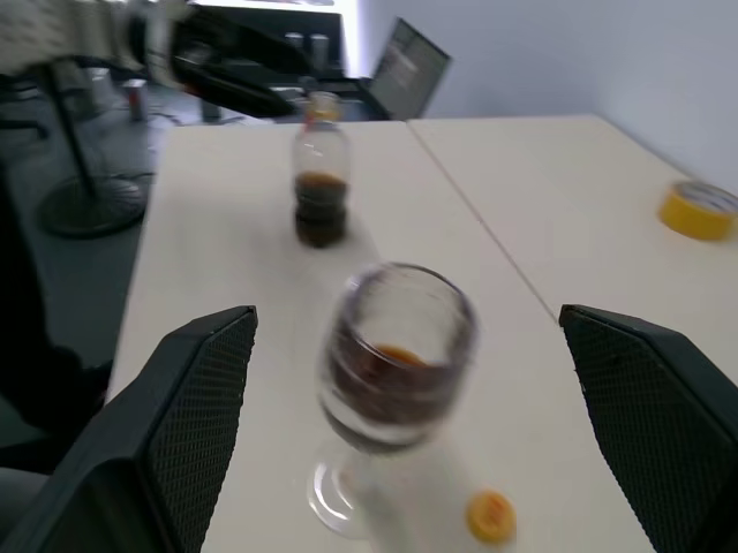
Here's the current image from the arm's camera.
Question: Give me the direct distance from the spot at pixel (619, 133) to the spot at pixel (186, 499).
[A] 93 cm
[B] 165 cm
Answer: A

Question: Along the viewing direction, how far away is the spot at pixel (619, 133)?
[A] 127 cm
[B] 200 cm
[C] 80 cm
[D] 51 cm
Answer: C

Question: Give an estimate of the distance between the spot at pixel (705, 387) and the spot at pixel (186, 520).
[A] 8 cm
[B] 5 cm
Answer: A

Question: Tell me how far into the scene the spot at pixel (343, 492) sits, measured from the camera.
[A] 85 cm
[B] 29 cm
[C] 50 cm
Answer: B

